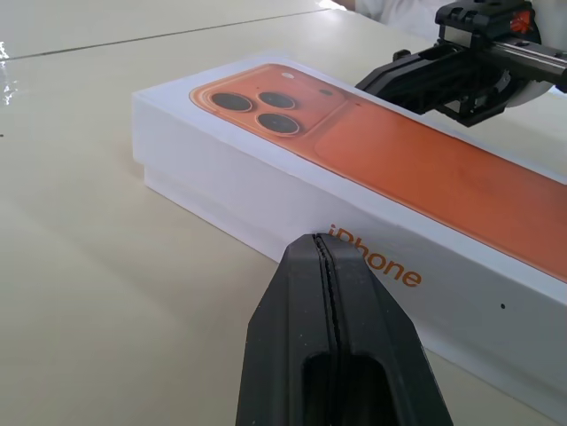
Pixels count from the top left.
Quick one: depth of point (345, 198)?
0.094 m
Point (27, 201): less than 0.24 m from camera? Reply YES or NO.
YES
